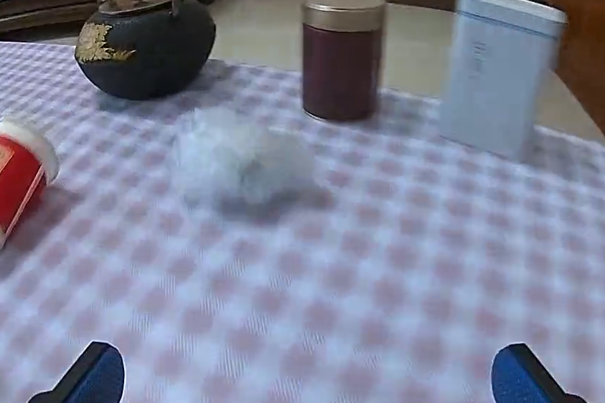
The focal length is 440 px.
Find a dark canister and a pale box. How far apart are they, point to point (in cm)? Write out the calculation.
Dark canister: at (342, 54), depth ≈ 33.1 cm
Pale box: at (499, 68), depth ≈ 29.6 cm
Gap across the image ≈ 11.8 cm
Depth gap = 33.1 - 29.6 = 3.5 cm
Distance = √(gap across the image² + depth gap²) = √(11.8² + 3.5²) = 12.3 cm
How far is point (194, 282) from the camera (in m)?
0.24
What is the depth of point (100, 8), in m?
0.37
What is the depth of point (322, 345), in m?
0.21
